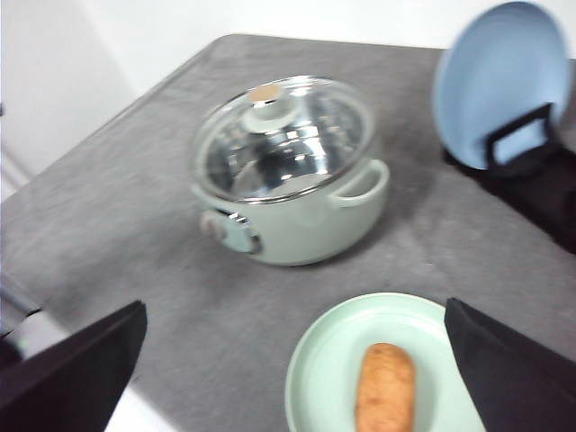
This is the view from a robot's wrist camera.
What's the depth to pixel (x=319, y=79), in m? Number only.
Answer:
0.535
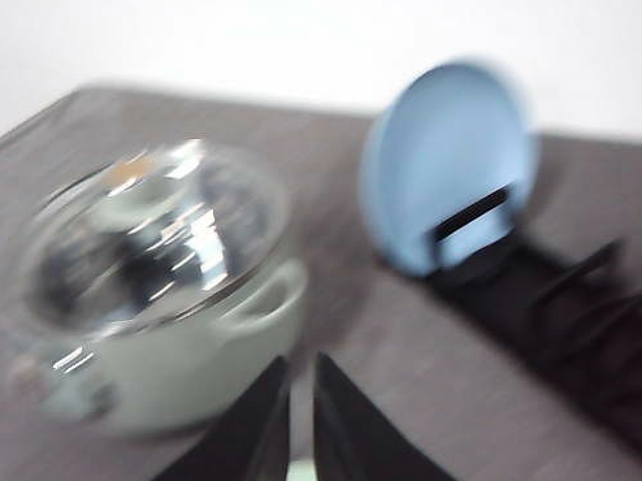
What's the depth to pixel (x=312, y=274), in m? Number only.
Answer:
0.630
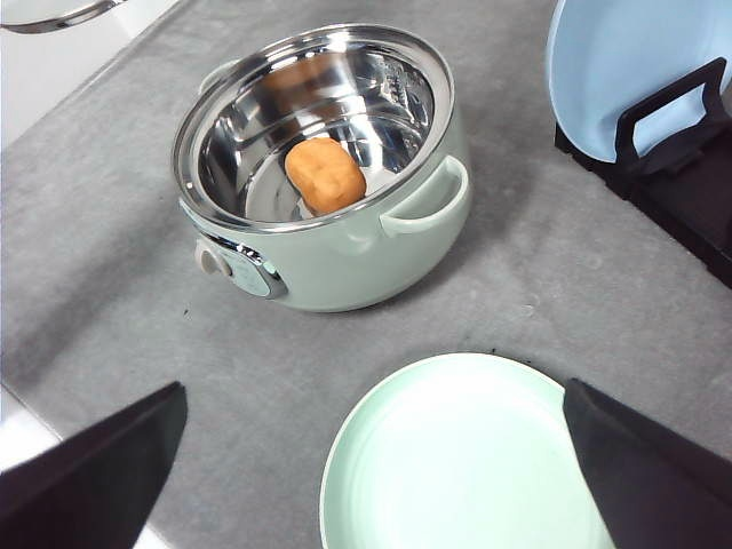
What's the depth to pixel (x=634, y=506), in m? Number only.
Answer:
0.086
